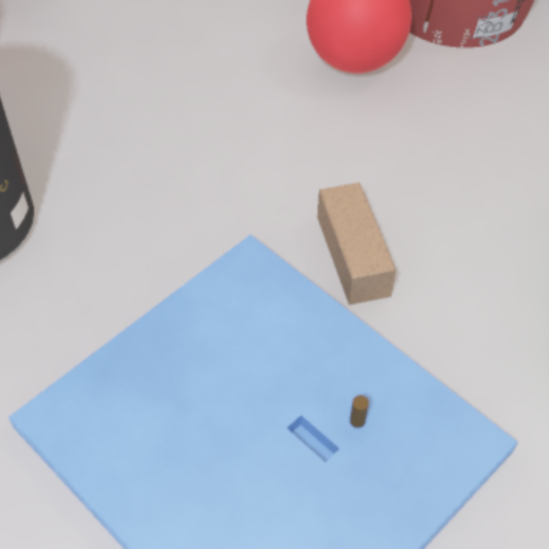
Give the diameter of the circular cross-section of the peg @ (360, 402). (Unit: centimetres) approx. 0.7 centimetres
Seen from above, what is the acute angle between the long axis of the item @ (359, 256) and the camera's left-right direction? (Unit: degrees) approx. 76°
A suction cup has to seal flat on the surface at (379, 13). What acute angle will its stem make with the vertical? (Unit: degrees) approx. 50°
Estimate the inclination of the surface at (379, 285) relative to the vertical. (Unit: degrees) approx. 0°
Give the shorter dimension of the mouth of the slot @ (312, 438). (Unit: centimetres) approx. 0.8 centimetres
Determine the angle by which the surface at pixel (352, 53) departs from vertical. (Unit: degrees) approx. 3°
